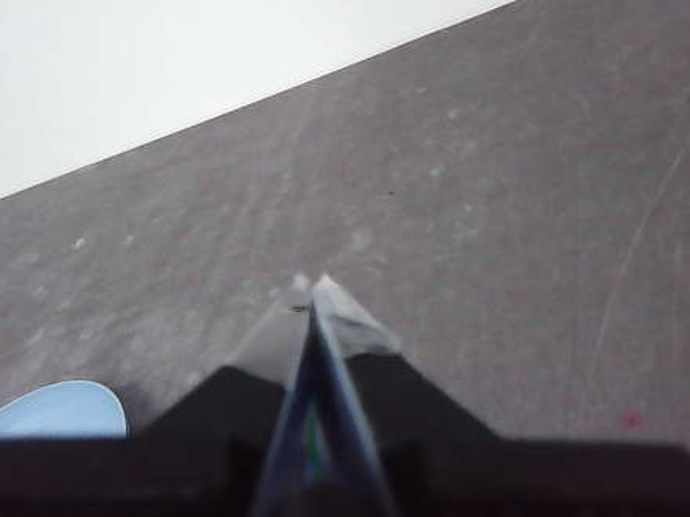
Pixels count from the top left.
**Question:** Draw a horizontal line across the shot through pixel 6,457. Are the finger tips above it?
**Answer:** Yes.

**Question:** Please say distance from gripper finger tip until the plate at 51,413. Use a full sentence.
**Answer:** Measured at the fingertips, my distance to the plate at 51,413 is 44.3 cm.

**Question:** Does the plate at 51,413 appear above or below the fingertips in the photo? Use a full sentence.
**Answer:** In the photo, the plate at 51,413 is below the fingertips.

